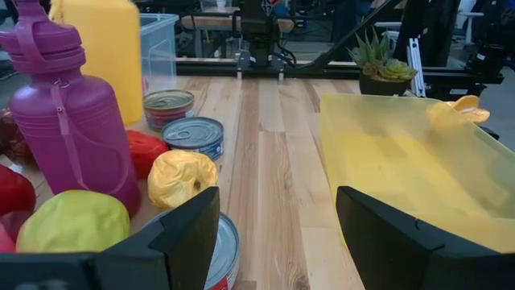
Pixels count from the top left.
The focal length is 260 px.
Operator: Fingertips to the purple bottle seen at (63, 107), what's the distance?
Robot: Looks like 179mm.
